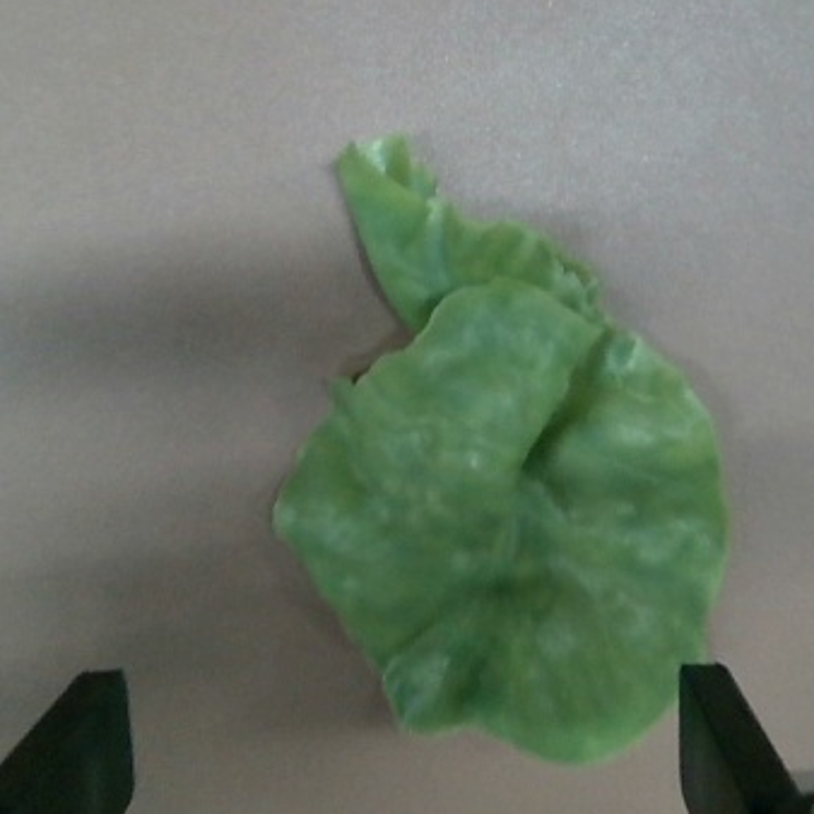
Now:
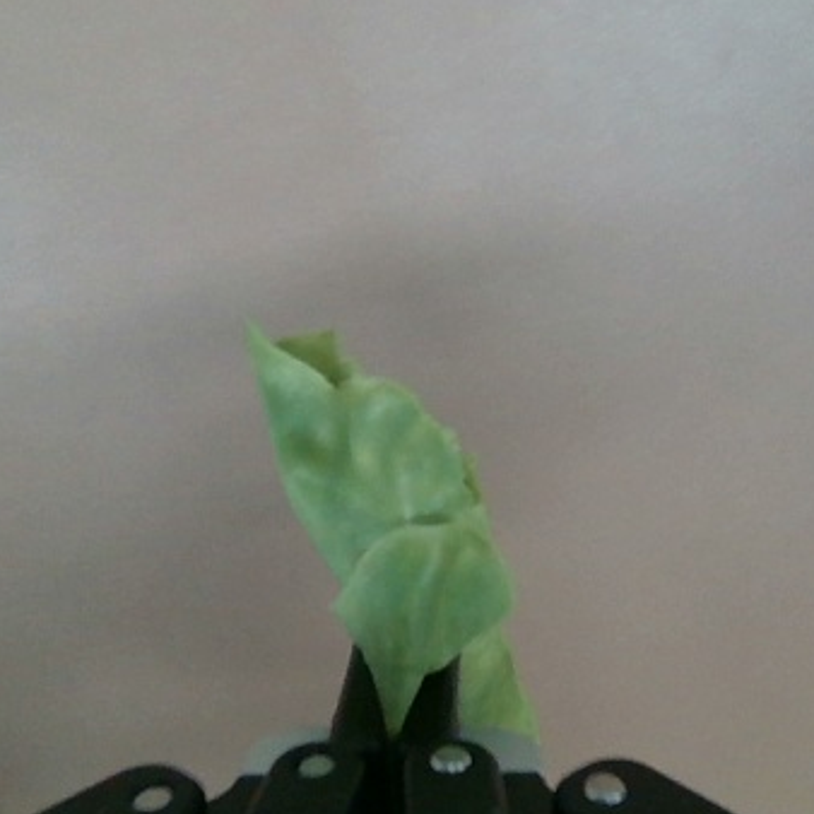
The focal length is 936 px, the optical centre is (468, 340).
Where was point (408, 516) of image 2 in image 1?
moved
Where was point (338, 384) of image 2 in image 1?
moved
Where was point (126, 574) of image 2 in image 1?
out of view
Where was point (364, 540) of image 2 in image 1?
moved
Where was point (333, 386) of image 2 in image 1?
moved
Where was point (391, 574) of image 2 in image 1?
moved
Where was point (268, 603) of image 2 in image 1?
out of view
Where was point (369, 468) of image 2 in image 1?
moved
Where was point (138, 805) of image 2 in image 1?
on the gripper
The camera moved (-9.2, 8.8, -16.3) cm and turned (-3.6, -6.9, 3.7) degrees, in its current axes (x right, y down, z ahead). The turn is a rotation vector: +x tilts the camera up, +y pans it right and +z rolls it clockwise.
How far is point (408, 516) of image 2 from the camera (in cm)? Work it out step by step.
In image 1: it moved, so can't triangulate
Depth ≈ 14.7 cm
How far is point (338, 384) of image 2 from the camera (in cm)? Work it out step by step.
In image 1: it moved, so can't triangulate
Depth ≈ 15.1 cm
